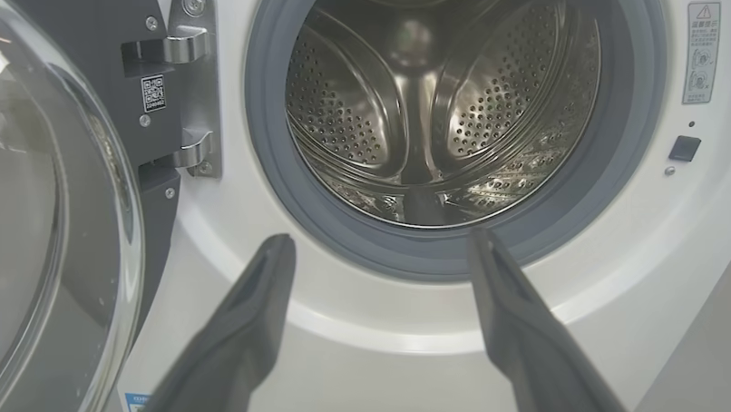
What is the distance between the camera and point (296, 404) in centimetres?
47.9

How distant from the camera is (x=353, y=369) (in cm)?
45.6

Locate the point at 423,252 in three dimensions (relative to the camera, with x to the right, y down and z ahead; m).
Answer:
(0.054, 0.044, 0.421)

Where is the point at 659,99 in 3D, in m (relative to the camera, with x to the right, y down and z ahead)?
(0.229, -0.082, 0.330)

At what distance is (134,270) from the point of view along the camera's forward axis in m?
0.197

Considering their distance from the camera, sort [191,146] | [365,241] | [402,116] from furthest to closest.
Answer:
1. [402,116]
2. [365,241]
3. [191,146]

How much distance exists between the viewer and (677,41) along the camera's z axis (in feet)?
1.008

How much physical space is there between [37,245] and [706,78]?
443 mm

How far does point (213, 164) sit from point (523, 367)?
1.020 feet

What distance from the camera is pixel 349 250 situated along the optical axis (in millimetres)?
401

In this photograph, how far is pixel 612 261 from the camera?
41.7cm

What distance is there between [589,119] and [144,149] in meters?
0.342

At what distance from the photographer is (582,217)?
15.39 inches

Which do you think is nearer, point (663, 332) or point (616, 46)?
point (616, 46)

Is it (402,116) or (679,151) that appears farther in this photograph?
(402,116)

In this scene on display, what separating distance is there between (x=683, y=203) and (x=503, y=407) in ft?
0.934

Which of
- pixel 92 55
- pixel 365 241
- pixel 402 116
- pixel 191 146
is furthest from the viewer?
pixel 402 116

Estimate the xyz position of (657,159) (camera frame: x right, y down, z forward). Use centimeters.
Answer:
(24.6, -3.8, 36.2)

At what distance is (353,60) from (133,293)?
0.473m

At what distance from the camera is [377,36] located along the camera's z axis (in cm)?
58.6

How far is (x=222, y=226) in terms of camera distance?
37.7 centimetres

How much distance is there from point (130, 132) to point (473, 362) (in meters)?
0.371

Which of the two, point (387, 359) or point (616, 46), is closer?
point (616, 46)
